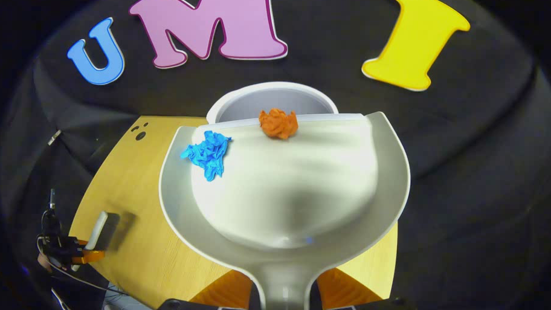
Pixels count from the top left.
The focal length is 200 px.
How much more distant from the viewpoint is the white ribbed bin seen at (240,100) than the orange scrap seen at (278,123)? Approximately 21.4 cm
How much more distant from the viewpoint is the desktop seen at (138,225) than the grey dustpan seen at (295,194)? Approximately 27.8 cm
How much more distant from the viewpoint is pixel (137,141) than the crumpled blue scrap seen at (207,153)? Approximately 50.5 cm
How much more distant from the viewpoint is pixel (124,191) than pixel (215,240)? Approximately 38.2 cm
